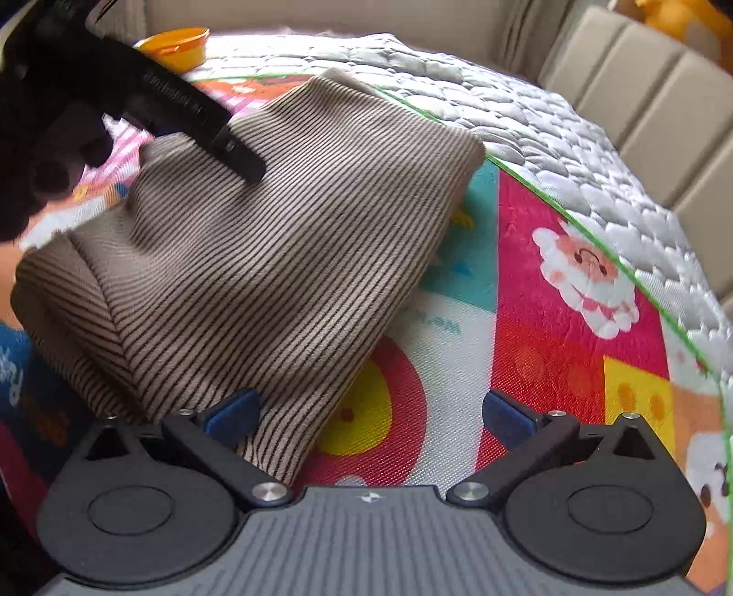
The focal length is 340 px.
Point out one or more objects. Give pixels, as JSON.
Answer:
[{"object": "orange bowl", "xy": [174, 46]}]

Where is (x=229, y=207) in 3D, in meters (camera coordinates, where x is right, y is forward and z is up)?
(-0.080, 0.177, 0.059)

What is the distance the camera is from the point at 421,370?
0.179 meters

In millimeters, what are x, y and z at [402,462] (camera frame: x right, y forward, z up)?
(15, 151, -72)

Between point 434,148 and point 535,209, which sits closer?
point 434,148

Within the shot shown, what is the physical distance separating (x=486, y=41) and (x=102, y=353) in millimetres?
1781

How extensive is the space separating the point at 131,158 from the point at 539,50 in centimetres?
172.6

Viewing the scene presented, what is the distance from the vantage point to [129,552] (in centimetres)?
3.2

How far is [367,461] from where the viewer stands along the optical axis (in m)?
0.149

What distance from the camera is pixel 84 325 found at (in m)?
0.111

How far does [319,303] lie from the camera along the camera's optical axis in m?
0.160

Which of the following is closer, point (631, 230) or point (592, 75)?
point (631, 230)

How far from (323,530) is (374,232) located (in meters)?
0.163

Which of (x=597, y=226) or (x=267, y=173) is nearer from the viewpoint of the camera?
(x=267, y=173)

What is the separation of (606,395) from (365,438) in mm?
170

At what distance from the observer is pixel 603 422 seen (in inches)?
7.09

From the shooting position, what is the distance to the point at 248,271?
15.5 cm

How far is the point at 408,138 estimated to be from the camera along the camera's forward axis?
23.1 centimetres
